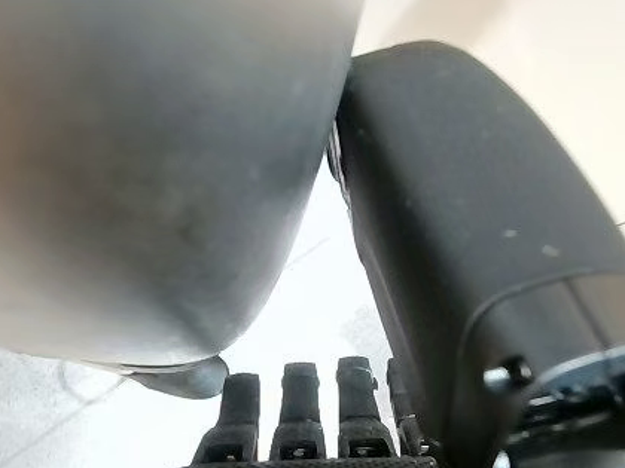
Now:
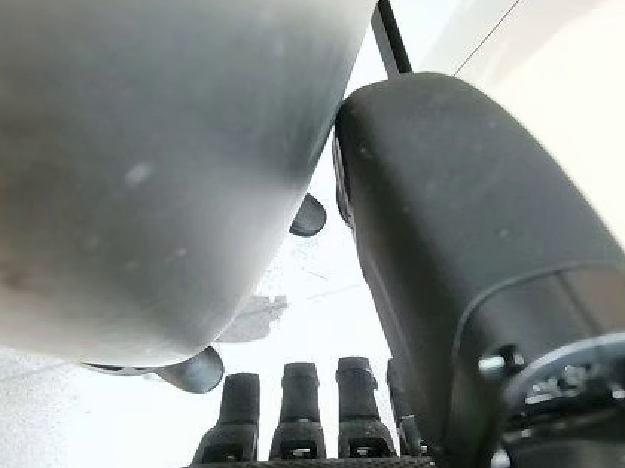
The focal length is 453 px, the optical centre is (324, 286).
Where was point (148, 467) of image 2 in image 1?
out of view
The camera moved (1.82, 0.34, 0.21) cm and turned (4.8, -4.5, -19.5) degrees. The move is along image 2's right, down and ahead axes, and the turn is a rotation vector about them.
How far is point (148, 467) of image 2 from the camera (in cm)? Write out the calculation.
Match in image 1: out of view, so can't triangulate
Depth by eye ≈ 63.1 cm
